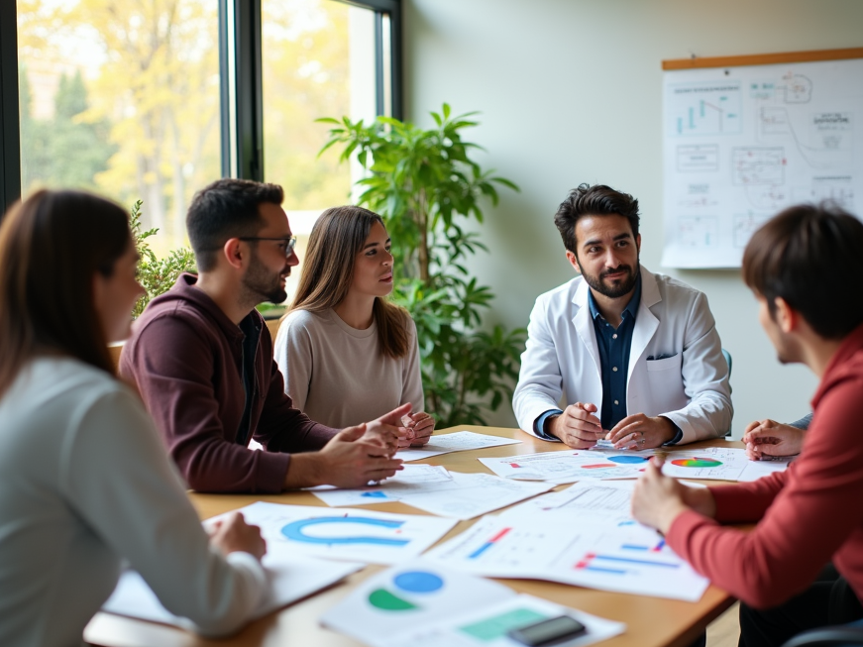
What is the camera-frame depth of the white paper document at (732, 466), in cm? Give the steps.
Edges: (664, 460), (786, 466)
Real size across the view ≈ 27.9 cm
Size in the image = √((786 − 664)² + (466 − 460)²) = 122 px
Focal length ≈ 980 px
Depth = focal length × real size ÷ size in the image = 980 × 27.9 ÷ 122 = 224.1 cm
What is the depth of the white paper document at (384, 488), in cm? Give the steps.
Edges: (324, 502), (446, 470)
Real size across the view ≈ 25.7 cm
Size in the image = √((446 − 324)² + (502 − 470)²) = 126 px
Depth = focal length × real size ÷ size in the image = 980 × 25.7 ÷ 126 = 199.9 cm
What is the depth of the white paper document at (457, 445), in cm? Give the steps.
Edges: (396, 457), (510, 438)
Real size across the view ≈ 30.0 cm
Size in the image = √((510 − 396)² + (457 − 438)²) = 116 px
Depth = focal length × real size ÷ size in the image = 980 × 30.0 ÷ 116 = 253.4 cm
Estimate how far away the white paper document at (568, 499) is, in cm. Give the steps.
Edges: (500, 514), (629, 513)
Real size across the view ≈ 24.8 cm
Size in the image = √((629 − 500)² + (514 − 513)²) = 129 px
Depth = focal length × real size ÷ size in the image = 980 × 24.8 ÷ 129 = 188.4 cm
